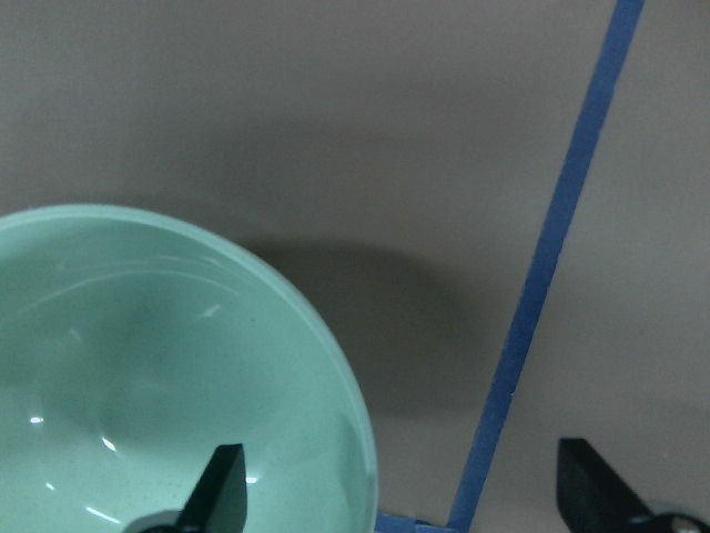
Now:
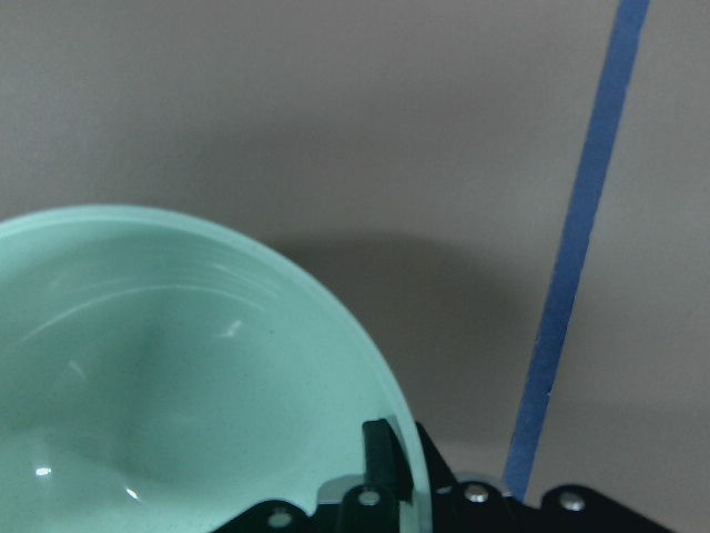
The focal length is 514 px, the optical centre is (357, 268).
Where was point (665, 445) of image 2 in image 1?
[612, 448]
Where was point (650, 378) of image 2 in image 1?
[604, 386]
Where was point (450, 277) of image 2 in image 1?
[431, 283]
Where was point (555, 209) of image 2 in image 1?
[530, 228]
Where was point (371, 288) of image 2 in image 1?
[357, 288]
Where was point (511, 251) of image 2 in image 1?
[488, 263]
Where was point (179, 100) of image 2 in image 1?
[192, 103]
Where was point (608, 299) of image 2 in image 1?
[571, 313]
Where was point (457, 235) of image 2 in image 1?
[439, 246]
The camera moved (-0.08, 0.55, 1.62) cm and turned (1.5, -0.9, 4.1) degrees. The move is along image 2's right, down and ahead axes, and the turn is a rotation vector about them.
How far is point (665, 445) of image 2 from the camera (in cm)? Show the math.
Same point in image 1: (612, 448)
Lens distortion: small
Corrected for the turn = (612, 448) rotated by (-1.5, 0.9, -4.1) degrees = (638, 445)
Shift in x = 638 − 665 = -27 px
Pixels from centre = 638 − 357 = 281 px
Depth = (focal length × move right − pixels from centre × move ahead) / shift = (514 × (-0.08) − 281 × 1.62) / (-27) = (-41.12 − 455.22) / (-27) = -496.34 / (-27) = 18.4 cm
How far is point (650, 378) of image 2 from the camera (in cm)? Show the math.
Same point in image 1: (604, 386)
Lens distortion: small
Corrected for the turn = (604, 386) rotated by (-1.5, 0.9, -4.1) degrees = (624, 383)
Shift in x = 624 − 650 = -26 px
Pixels from centre = 624 − 357 = 267 px
Depth = (focal length × move right − pixels from centre × move ahead) / shift = (514 × (-0.08) − 267 × 1.62) / (-26) = (-41.12 − 432.54) / (-26) = -473.66 / (-26) = 18.2 cm
